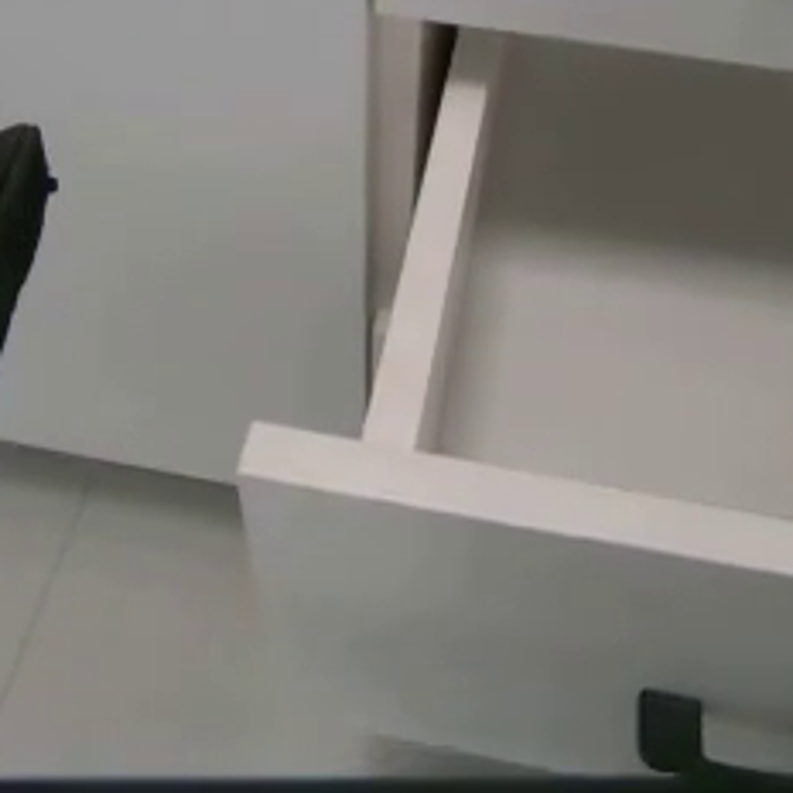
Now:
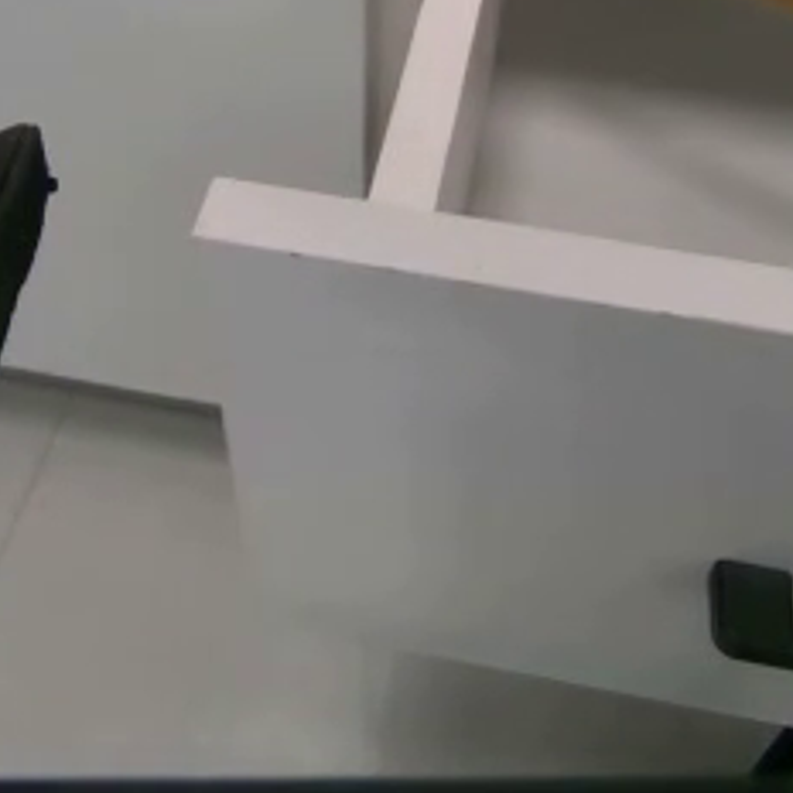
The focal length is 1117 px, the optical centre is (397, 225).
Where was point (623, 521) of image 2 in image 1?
[571, 663]
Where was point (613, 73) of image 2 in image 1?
[580, 221]
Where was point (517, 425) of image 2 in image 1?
[485, 599]
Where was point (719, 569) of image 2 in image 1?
[644, 696]
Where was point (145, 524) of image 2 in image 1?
[163, 592]
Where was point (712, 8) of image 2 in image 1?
[669, 156]
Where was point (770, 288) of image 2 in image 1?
[671, 516]
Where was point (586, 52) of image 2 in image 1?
[557, 201]
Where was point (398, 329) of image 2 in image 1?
[392, 536]
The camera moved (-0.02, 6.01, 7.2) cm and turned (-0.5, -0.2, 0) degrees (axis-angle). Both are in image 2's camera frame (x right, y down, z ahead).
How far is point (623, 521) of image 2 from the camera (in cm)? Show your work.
Same point in image 1: (571, 663)
Lens distortion: small
Without the rotation = (571, 663) rotated by (0.5, 0.2, 0) degrees = (574, 652)
Shift in y = 652 - 521 = 131 px
Pixels from centre = 652 - 225 = 427 px
Depth = (focal length * move down - pixels from centre * move ahead) / shift = (1117 * 6.01 - 427 * 7.2) / 131 = (6713.17 - 3074.4) / 131 = 3638.77 / 131 = 27.8 cm
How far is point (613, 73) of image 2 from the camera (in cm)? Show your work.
Same point in image 1: (580, 221)
Lens distortion: small
Without the rotation = (580, 221) rotated by (0.5, 0.2, 0) degrees = (584, 211)
Shift in y = 211 - 73 = 138 px
Pixels from centre = 211 - 225 = -14 px
Depth = (focal length * move down - pixels from centre * move ahead) / shift = (1117 * 6.01 - (-14) * 7.2) / 138 = (6713.17 - (-100.8)) / 138 = 6813.97 / 138 = 49.4 cm
